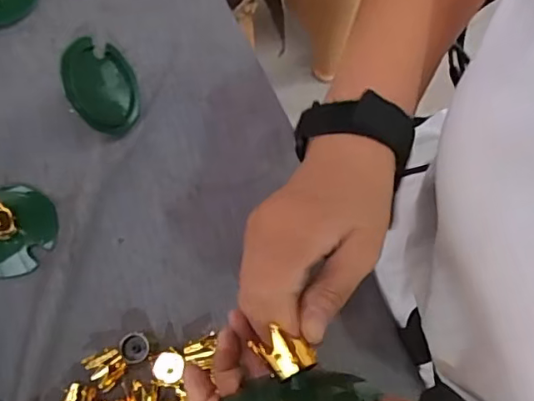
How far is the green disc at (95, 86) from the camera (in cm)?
44.2
